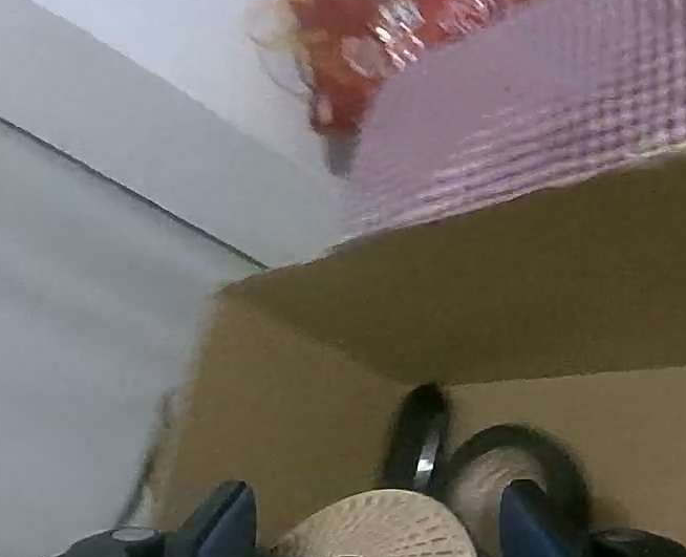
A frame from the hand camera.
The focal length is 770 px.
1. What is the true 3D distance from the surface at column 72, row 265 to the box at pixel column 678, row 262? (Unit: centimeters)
About 119.3 cm
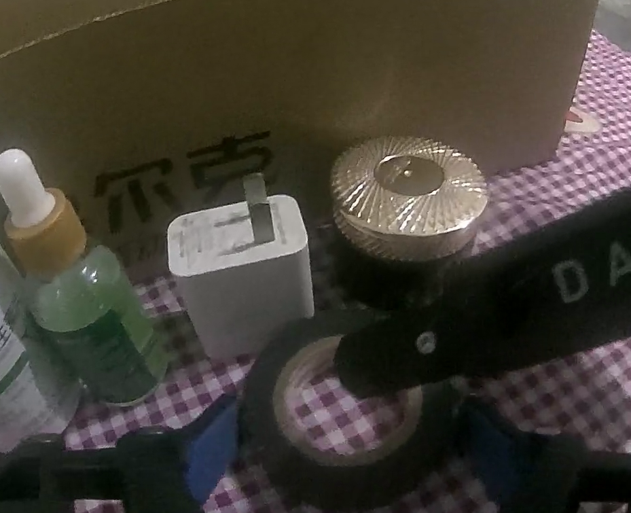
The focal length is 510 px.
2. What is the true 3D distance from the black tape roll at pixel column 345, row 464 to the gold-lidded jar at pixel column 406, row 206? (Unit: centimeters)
About 8.7 cm
